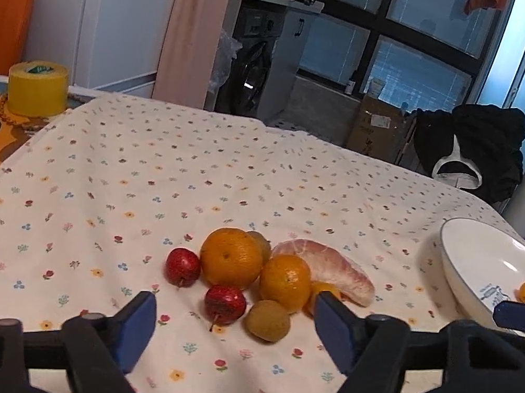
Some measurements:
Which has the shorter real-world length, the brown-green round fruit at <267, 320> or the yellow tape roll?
The brown-green round fruit
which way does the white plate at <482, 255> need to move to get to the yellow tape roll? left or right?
Left
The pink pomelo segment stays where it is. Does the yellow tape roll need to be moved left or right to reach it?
Right
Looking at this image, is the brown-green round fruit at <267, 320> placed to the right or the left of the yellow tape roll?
Right
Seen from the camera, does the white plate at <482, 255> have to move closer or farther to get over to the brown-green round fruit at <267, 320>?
Closer
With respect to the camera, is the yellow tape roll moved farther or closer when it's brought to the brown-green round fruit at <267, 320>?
Closer
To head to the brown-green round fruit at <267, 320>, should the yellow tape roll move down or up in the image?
Down
